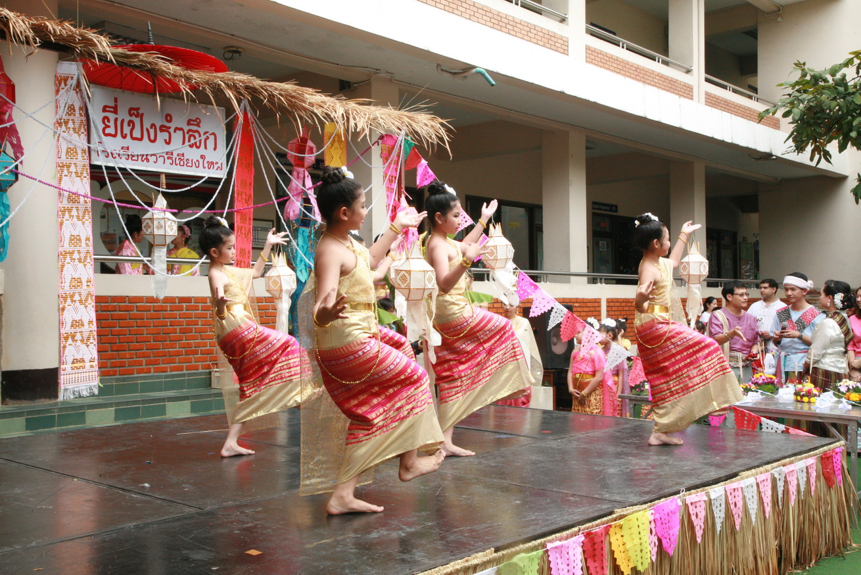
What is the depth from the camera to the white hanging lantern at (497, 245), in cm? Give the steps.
Edges: (497, 223), (497, 268)
Physical span across the line of sight ≈ 27.4 cm
Span in pixels = 268 − 223 = 45 px
Focal length ≈ 790 px
Distance from the camera = focal length × physical span / span in pixels = 790 × 27.4 / 45 = 481.0 cm
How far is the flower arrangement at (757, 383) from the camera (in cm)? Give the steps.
Edges: (740, 385), (778, 387)
Physical span across the line of sight ≈ 32.3 cm
Span in pixels = √((778 − 740)² + (387 − 385)²) = 38 px
Distance from the camera = focal length × physical span / span in pixels = 790 × 32.3 / 38 = 671.5 cm
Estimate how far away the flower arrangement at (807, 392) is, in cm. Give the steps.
Edges: (794, 392), (821, 392)
Physical span across the line of sight ≈ 19.4 cm
Span in pixels = 821 − 794 = 27 px
Distance from the camera = focal length × physical span / span in pixels = 790 × 19.4 / 27 = 567.6 cm
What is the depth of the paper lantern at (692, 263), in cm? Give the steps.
Edges: (693, 241), (693, 284)
Physical span across the line of sight ≈ 29.4 cm
Span in pixels = 284 − 241 = 43 px
Distance from the camera = focal length × physical span / span in pixels = 790 × 29.4 / 43 = 540.1 cm
